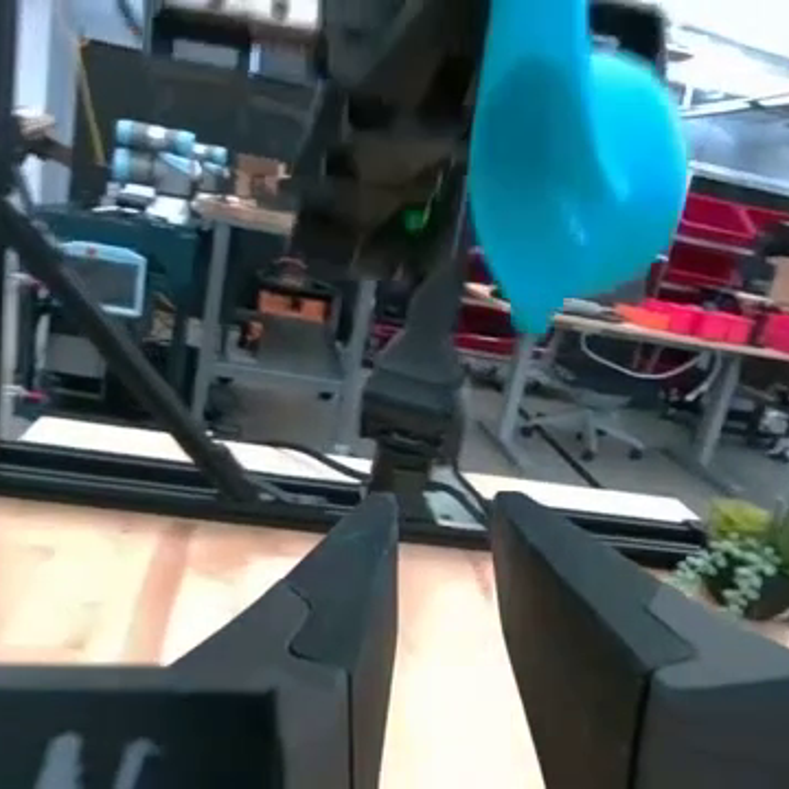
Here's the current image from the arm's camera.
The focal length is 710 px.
Need to align with the light blue cup @ (577, 165): what's my horizontal and vertical correction?
right by 3.8 cm, then up by 4.8 cm

Along the approach axis only, how far from the fingertips to the light blue cup @ (577, 165)?
8.3 cm

